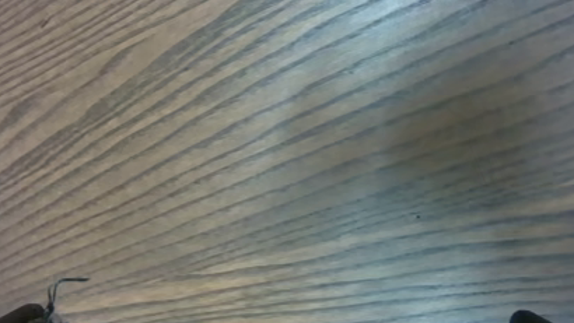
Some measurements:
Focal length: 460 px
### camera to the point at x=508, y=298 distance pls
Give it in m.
0.20 m, roughly.

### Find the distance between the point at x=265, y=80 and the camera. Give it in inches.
It's roughly 8 in from the lens.

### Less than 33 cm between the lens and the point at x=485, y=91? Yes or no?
yes

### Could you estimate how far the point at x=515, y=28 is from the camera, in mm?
Somewhere near 170 mm.

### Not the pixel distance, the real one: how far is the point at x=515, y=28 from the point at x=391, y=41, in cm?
Roughly 5 cm.

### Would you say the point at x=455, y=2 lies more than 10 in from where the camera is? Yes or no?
no

